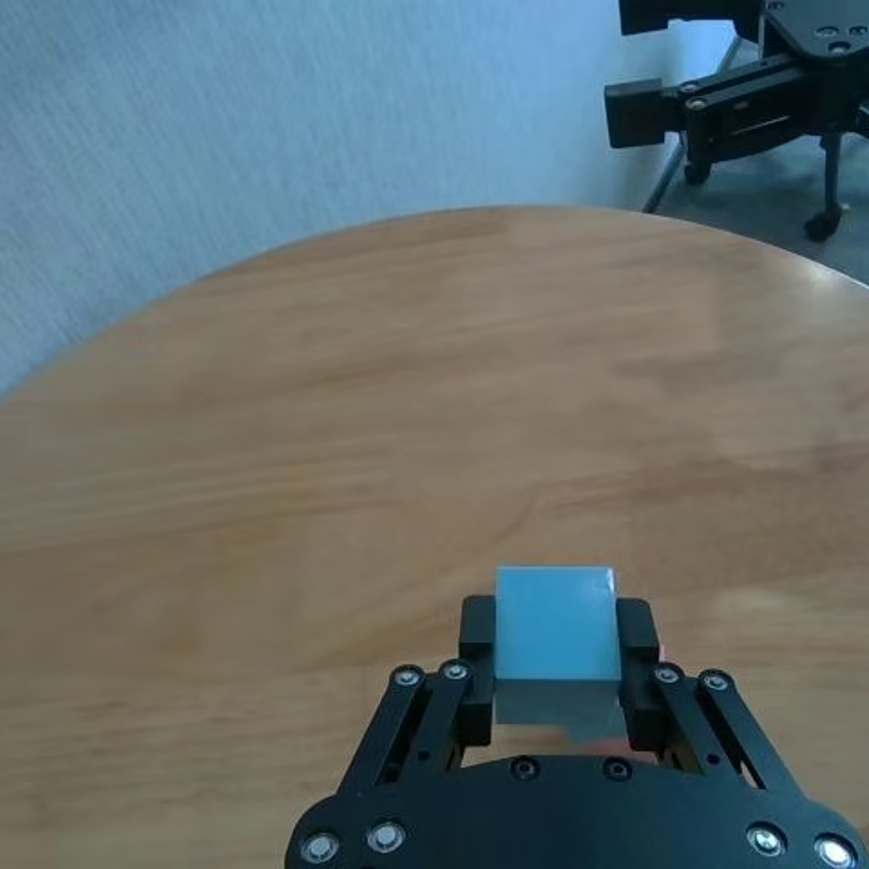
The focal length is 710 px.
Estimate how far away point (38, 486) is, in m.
0.36
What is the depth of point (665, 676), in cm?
14.8
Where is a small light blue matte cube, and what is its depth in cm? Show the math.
Location: (558, 647)
Edge pixels: (559, 567), (559, 723)
Size in pixels = 723 - 567 = 156 px
Actual size ≈ 3.8 cm
Distance from the camera = focal length × actual size / size in pixels = 710 × 3.8 / 156 = 17.3 cm
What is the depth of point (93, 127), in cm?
42.0
